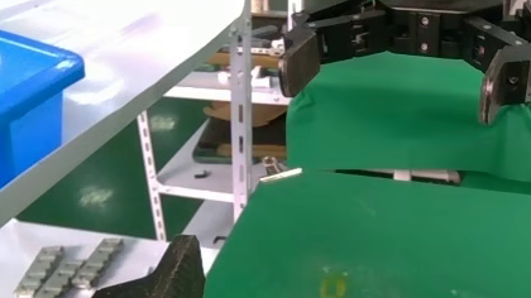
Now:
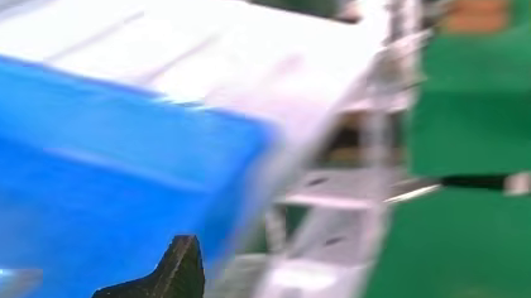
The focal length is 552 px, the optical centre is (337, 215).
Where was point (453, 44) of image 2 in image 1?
hidden
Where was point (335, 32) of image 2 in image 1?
[197, 0]
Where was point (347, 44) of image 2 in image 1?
[206, 12]
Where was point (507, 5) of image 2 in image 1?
hidden
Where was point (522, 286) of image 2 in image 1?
[374, 260]
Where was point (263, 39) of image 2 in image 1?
out of view
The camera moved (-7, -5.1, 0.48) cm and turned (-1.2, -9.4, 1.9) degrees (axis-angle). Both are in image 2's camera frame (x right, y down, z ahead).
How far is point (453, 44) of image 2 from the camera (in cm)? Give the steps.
In image 1: hidden, so can't triangulate
Depth ≈ 152.3 cm
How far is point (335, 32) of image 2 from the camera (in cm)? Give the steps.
In image 1: (197, 0)
Lens distortion: small
Without the rotation = (197, 0) rotated by (1.2, 9.4, -1.9) degrees = (283, -4)
Disparity in x = 283 - 335 = -52 px
Pixels from centre = 283 - 337 = -54 px
Depth = (focal length * move right - pixels from centre * move ahead) / disparity = (552 * (-7) - (-54) * 0.48) / (-52) = (-3864 - (-25.92)) / (-52) = -3838.08 / (-52) = 73.8 cm
